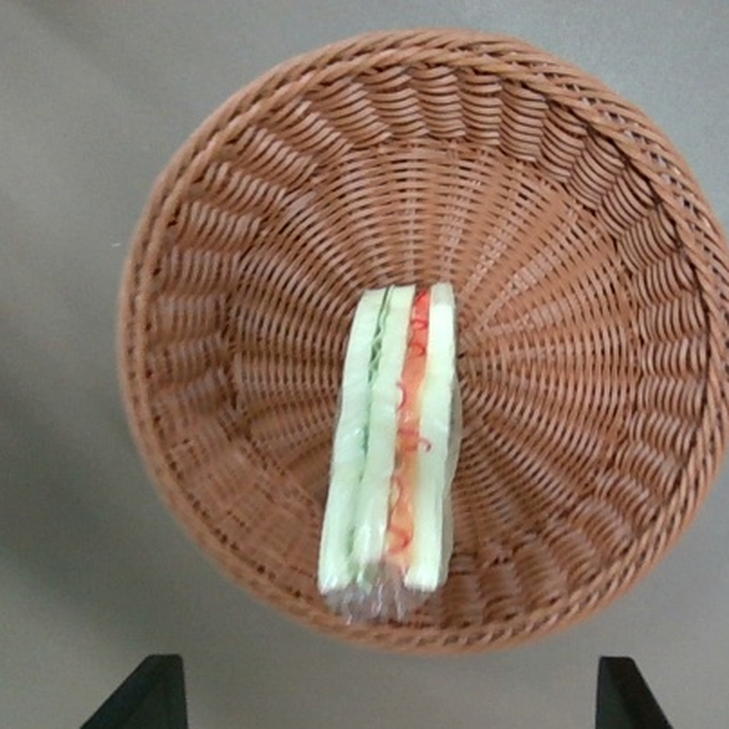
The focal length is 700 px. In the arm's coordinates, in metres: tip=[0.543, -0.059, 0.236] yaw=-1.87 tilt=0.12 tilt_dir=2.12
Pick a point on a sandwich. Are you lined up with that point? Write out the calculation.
Sandwich: at (392, 453)
Where the gripper would land: (443, 486)
Error right in the picture ≈ -0.022 m
Error up in the picture ≈ 0.013 m
Picture right, in the arm's axes = (cos(yaw), sin(yaw)) = (cos(-1.87), sin(-1.87)) = (-0.295, -0.956)
Picture up, in the arm's axes = (-sin(yaw), cos(yaw)) = (0.956, -0.295)
Move = error right × picture right + error up × picture up = -0.022 × (-0.295, -0.956) + 0.013 × (0.956, -0.295) = (0.019, 0.017) m
Goal = tip + move = (0.543, -0.059) + (0.019, 0.017) = (0.562, -0.042) m
Length of the move = √(0.019² + 0.017²) = 0.025 m
Lined up (within 0.02 m)? 0.025 ≥ 0.02, so no
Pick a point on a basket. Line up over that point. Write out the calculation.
Basket: at (627, 273)
Where the gripper would land: (443, 486)
Error right in the picture ≈ 0.086 m
Error up in the picture ≈ 0.085 m
Picture right, in the arm's axes = (cos(yaw), sin(yaw)) = (cos(-1.87), sin(-1.87)) = (-0.295, -0.956)
Picture up, in the arm's axes = (-sin(yaw), cos(yaw)) = (0.956, -0.295)
Move = error right × picture right + error up × picture up = 0.086 × (-0.295, -0.956) + 0.085 × (0.956, -0.295) = (0.056, -0.107) m
Goal = tip + move = (0.543, -0.059) + (0.056, -0.107) = (0.599, -0.166) m
Length of the move = √(0.056² + (-0.107)²) = 0.121 m
Lined up already (within 0.02 m)? 0.121 ≥ 0.02, so no
